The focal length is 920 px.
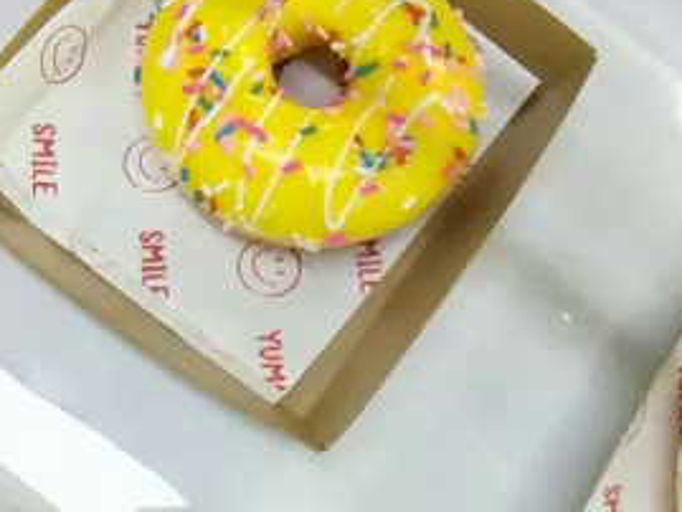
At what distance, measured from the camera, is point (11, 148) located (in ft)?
0.820

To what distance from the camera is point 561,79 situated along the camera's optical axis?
26.6 centimetres

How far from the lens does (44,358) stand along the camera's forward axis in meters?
0.241

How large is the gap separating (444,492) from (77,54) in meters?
0.163

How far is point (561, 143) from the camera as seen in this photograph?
28.2cm

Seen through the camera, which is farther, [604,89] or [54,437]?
[604,89]

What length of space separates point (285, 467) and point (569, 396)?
0.279ft

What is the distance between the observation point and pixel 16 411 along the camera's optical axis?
235 millimetres

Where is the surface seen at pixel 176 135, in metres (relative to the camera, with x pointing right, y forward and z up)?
(-0.042, 0.236, 0.032)

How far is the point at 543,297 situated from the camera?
0.267 meters

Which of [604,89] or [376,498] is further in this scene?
[604,89]

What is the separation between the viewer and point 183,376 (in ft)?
0.787

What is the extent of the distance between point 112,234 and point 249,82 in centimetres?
5.8

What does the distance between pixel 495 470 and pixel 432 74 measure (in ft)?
0.362

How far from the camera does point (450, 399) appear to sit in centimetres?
25.5

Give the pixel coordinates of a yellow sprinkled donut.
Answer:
(308, 89)

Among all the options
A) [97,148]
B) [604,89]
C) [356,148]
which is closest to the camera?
[356,148]

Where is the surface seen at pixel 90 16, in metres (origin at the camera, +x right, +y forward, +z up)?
(-0.071, 0.253, 0.070)
